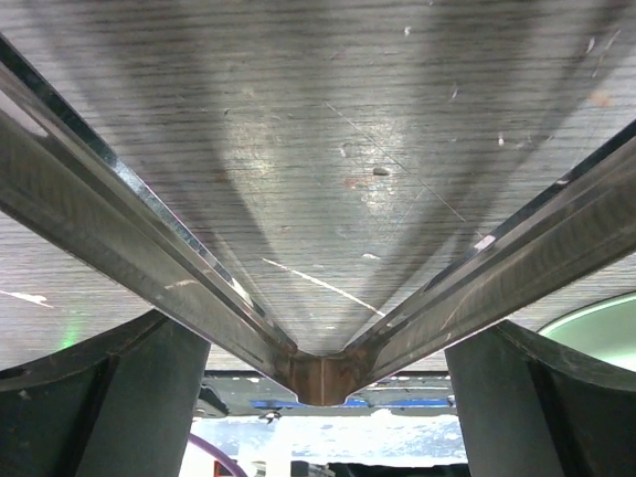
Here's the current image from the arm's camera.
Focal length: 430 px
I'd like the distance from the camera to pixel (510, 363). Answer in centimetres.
around 8.9 centimetres
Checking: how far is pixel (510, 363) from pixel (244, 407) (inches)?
around 10.2 inches
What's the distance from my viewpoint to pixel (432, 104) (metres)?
around 0.078 metres
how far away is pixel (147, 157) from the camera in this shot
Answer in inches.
around 3.7 inches
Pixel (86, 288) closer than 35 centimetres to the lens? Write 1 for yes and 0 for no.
1
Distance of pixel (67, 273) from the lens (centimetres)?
around 14.3 centimetres
